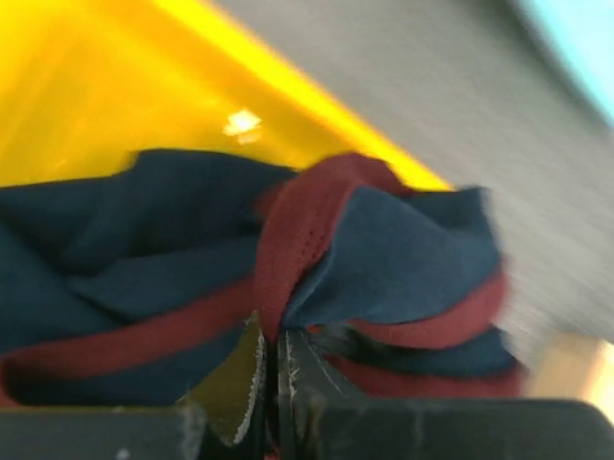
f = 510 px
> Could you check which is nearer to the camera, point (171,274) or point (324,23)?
point (171,274)
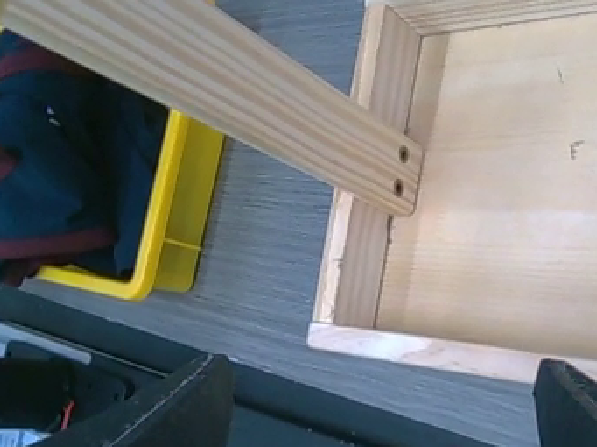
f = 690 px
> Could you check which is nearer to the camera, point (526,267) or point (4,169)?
point (526,267)
